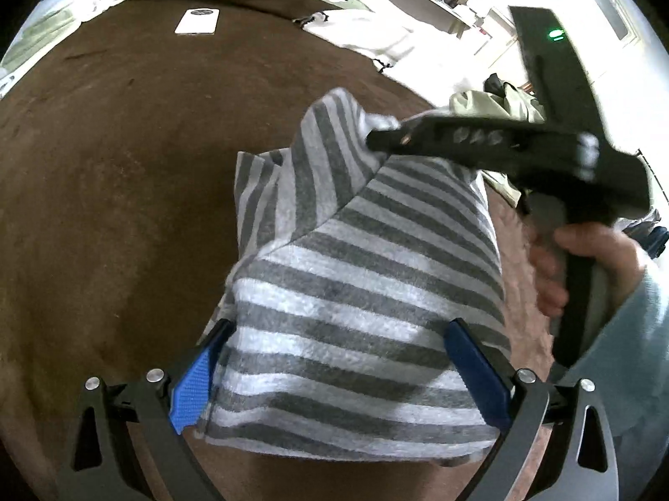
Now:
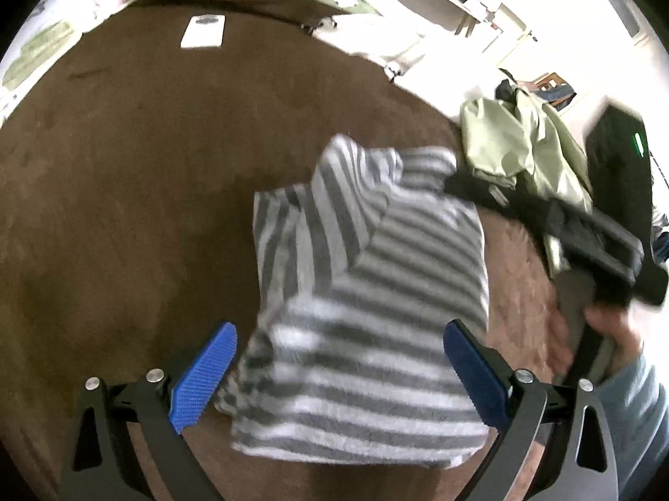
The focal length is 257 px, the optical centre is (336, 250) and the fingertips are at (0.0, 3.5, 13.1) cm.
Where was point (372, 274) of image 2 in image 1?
[367, 220]
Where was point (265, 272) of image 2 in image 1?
[244, 230]
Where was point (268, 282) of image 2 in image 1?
[247, 240]
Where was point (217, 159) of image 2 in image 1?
[201, 128]
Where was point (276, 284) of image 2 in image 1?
[253, 237]
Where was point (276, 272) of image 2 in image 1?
[255, 227]
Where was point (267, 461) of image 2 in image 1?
[247, 455]
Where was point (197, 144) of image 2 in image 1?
[182, 115]
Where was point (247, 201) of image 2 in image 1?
[229, 167]
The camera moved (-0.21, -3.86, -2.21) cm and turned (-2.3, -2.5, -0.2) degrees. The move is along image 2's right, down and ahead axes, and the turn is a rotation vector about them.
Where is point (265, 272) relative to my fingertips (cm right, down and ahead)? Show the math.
In image 1: (244, 230)
Lens distortion: small
Without the rotation = (244, 230) rotated by (2.3, 2.5, 0.2) degrees = (256, 220)
Parallax in y = 220 - 272 = -52 px
Pixels from centre = 220 - 250 = -30 px
Depth = (focal length * move down - pixels from centre * move ahead) / parallax = (257 * (-3.86) - (-30) * (-2.21)) / (-52) = (-992.02 - 66.3) / (-52) = -1058.32 / (-52) = 20.4 cm
Right of the camera ~ -5.8 cm
Down from the camera ~ 1.8 cm
From the fingertips = (right, down, depth) - fingertips = (-5.8, 1.8, 20.4) - (0.0, 3.5, 13.1) = (-5.8, -1.7, 7.3) cm
Between the fingers? no
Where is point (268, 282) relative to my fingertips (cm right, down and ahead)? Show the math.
In image 1: (247, 240)
Lens distortion: small
Without the rotation = (247, 240) rotated by (2.3, 2.5, 0.2) degrees = (259, 230)
Parallax in y = 230 - 282 = -52 px
Pixels from centre = 230 - 250 = -20 px
Depth = (focal length * move down - pixels from centre * move ahead) / parallax = (257 * (-3.86) - (-20) * (-2.21)) / (-52) = (-992.02 - 44.2) / (-52) = -1036.22 / (-52) = 19.9 cm
Right of the camera ~ -5.5 cm
Down from the camera ~ 2.5 cm
From the fingertips = (right, down, depth) - fingertips = (-5.5, 2.5, 19.9) - (0.0, 3.5, 13.1) = (-5.5, -1.0, 6.8) cm
Between the fingers? no
